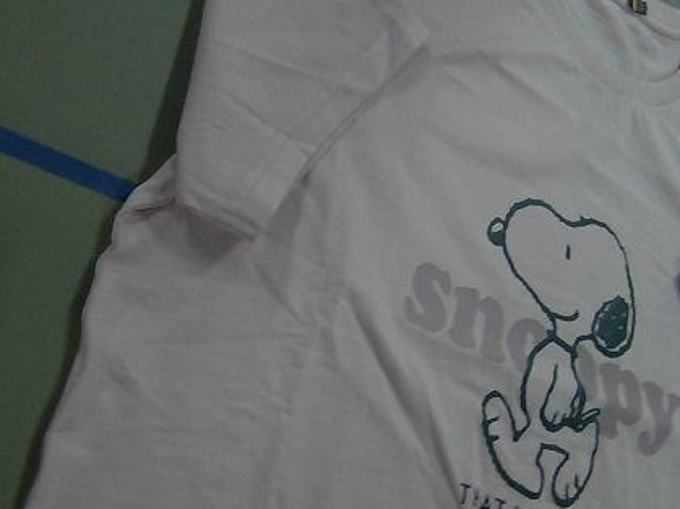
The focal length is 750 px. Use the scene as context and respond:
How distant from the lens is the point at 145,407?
29.1 cm

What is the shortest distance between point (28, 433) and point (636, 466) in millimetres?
342

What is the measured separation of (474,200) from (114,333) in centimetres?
21.1

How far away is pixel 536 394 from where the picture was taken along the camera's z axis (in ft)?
1.35

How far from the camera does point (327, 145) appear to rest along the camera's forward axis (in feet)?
1.20

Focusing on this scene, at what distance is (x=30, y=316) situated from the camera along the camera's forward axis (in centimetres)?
27.6

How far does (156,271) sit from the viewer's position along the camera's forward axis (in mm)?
305

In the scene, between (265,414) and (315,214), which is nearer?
(265,414)

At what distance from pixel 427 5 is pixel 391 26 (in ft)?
0.11

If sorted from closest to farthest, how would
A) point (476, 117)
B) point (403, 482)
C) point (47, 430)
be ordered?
point (47, 430) < point (403, 482) < point (476, 117)

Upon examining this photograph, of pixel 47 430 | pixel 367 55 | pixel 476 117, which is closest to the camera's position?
pixel 47 430

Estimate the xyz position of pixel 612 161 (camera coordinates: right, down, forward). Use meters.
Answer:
(0.166, -0.057, 0.484)

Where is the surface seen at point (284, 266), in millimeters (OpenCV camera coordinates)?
(-25, 5, 340)

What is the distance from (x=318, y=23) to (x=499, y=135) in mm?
122

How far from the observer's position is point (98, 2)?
31.7cm

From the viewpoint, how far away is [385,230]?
37.6 centimetres

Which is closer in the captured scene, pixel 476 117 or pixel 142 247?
pixel 142 247

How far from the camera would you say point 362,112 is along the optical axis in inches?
15.10

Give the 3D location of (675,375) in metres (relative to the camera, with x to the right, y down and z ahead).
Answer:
(0.206, 0.075, 0.481)

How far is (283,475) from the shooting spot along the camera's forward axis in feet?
1.05

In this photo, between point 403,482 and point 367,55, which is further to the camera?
point 367,55

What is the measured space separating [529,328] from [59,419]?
255 mm

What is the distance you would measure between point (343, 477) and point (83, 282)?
0.14 meters
